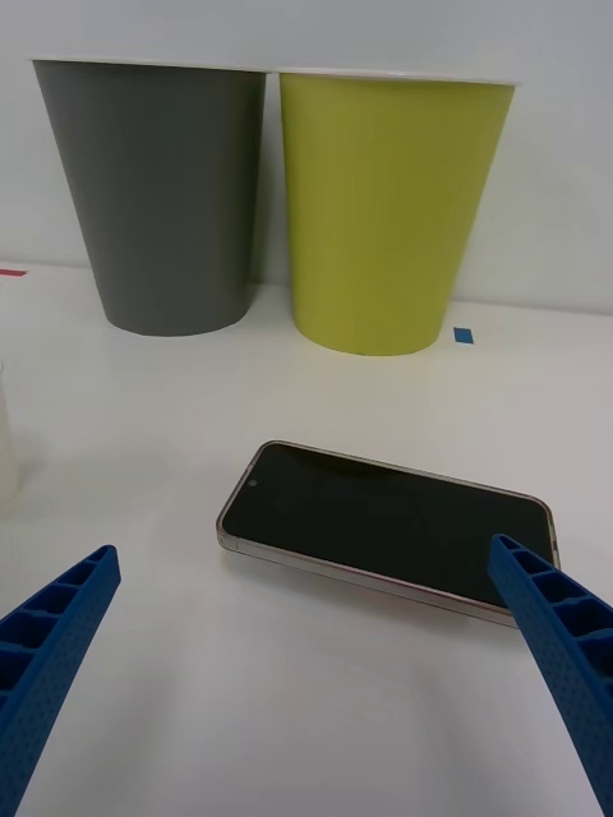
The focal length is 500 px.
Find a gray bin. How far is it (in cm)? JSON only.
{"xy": [160, 192], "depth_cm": 41.9}
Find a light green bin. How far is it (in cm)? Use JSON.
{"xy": [391, 211], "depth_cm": 40.2}
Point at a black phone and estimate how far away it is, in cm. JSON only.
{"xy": [391, 512], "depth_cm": 25.7}
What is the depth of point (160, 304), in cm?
48.1
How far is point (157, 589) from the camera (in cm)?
25.5
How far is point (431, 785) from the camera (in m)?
0.189
